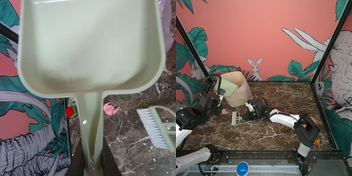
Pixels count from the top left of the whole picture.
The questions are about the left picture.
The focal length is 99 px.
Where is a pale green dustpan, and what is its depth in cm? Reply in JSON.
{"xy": [88, 45], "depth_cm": 10.4}
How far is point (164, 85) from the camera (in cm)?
34.6
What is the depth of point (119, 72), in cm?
10.0
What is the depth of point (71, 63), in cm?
10.5
